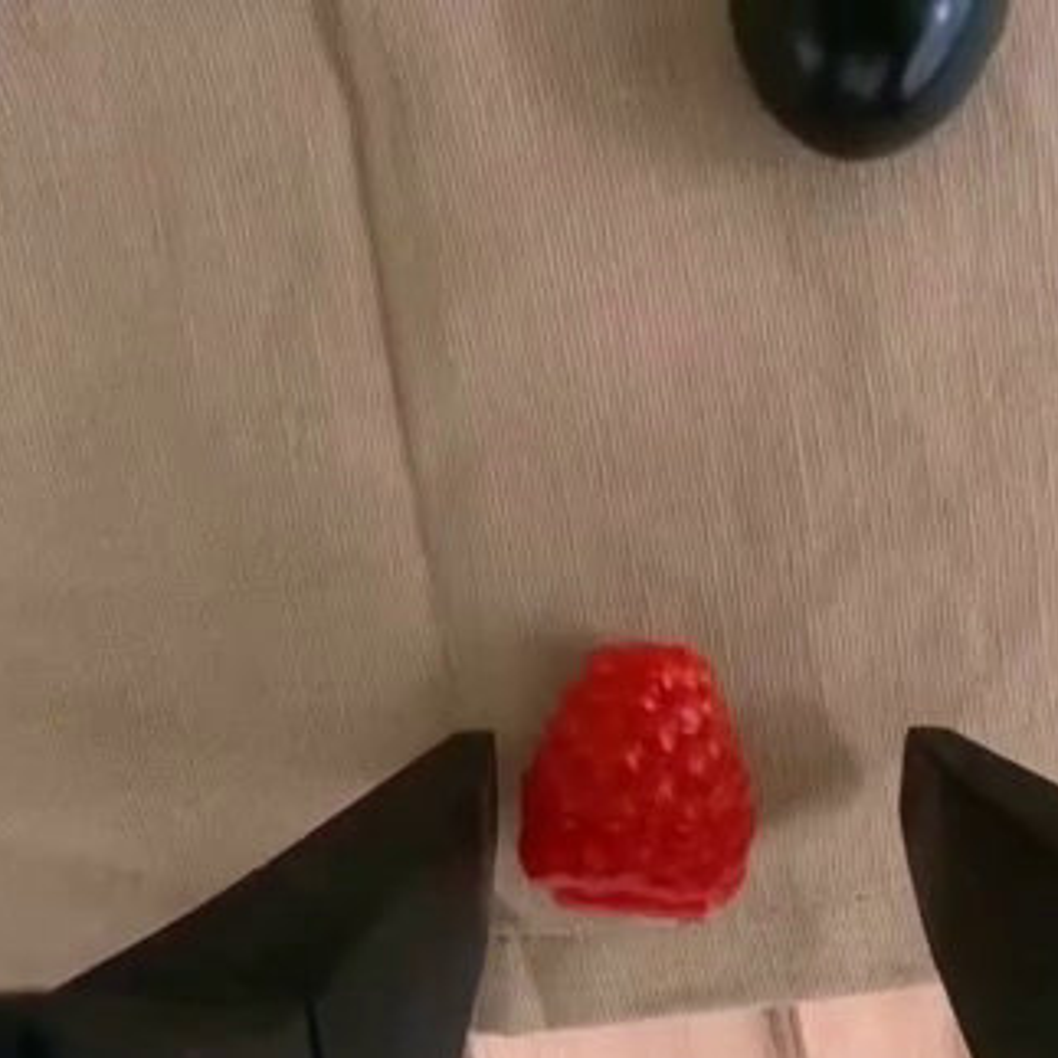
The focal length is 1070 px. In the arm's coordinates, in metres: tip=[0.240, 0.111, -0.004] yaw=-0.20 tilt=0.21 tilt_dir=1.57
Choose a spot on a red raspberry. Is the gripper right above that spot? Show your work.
Red raspberry: at (643, 781)
Spot straight below the gripper: (716, 773)
Error right in the picture ≈ -0.007 m
Error up in the picture ≈ 0.001 m
Picture right, in the arm's axes = (cos(yaw), sin(yaw)) = (cos(-0.20), sin(-0.20)) = (0.980, -0.199)
Picture up, in the arm's axes = (-sin(yaw), cos(yaw)) = (0.199, 0.980)
Move = error right * picture right + error up * picture up = -0.007 * (0.980, -0.199) + 0.001 * (0.199, 0.980) = (-0.007, 0.002) m
New position = tip + move = (0.240, 0.111) + (-0.007, 0.002) = (0.233, 0.113) m
Length of the move = sqrt((-0.007)^2 + 0.002^2) = 0.007 m
Lined up (within 0.02 m)? 0.007 < 0.02, so yes
